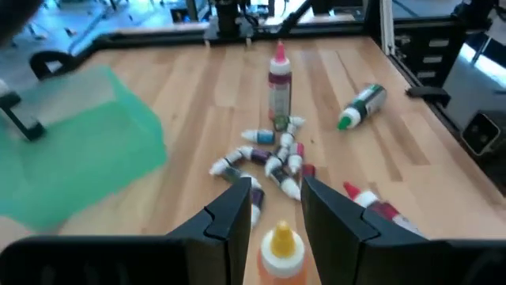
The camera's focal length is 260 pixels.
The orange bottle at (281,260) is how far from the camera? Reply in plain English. From the viewpoint of this photo, the orange bottle at (281,260) is 14.9 cm away.
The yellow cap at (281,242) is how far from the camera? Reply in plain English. From the viewpoint of this photo, the yellow cap at (281,242) is 14.7 cm away.
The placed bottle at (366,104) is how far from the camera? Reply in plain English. From the viewpoint of this photo, the placed bottle at (366,104) is 37.5 cm away.
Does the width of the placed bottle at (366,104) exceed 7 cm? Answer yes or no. No.
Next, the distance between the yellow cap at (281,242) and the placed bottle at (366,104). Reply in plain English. Measured in 3D, the distance from the yellow cap at (281,242) to the placed bottle at (366,104) is 29.6 cm.
